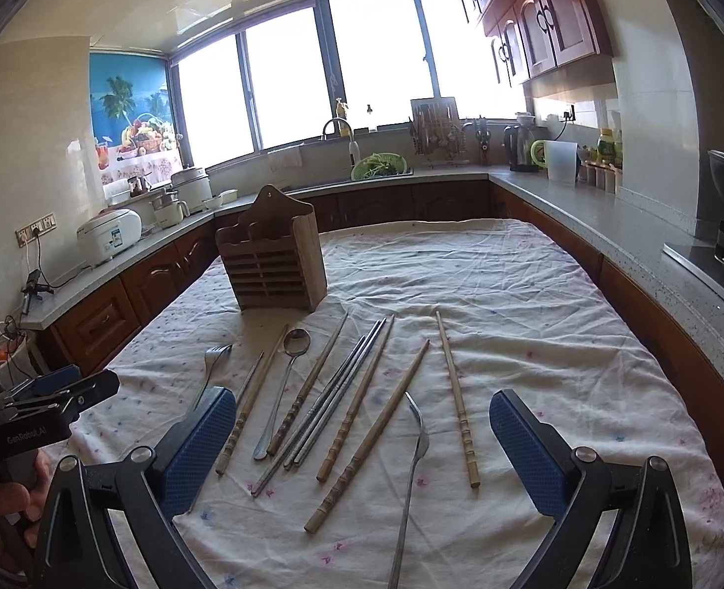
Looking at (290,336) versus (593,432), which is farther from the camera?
(290,336)

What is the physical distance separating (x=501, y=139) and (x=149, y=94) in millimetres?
2507

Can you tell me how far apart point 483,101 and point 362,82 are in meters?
0.818

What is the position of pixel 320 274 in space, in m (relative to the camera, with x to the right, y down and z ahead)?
(-0.063, -0.031, 0.460)

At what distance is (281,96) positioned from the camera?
6.008ft

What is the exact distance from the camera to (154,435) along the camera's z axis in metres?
0.248

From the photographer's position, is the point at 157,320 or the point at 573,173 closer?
the point at 157,320

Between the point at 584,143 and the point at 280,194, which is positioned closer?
the point at 280,194

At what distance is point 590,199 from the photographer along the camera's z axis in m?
0.652

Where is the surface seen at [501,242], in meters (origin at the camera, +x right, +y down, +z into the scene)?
(0.281, -0.106, 0.567)

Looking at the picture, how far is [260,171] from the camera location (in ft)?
6.300

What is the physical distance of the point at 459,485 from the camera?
0.588 ft

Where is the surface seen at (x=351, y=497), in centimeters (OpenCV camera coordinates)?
(-0.8, 14.6, 18.6)

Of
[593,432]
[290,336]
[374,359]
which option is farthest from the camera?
[290,336]

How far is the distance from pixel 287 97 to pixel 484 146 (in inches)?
55.29

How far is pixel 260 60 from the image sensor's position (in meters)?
1.701

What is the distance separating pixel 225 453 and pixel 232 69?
256.2cm

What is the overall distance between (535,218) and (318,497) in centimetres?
83.9

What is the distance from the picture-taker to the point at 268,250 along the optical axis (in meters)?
0.413

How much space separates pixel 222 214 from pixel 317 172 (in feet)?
2.240

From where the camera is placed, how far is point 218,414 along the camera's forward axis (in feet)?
0.288

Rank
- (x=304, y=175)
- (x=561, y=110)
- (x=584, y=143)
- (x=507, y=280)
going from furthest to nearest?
1. (x=304, y=175)
2. (x=561, y=110)
3. (x=584, y=143)
4. (x=507, y=280)

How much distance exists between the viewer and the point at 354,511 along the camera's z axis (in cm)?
17.5
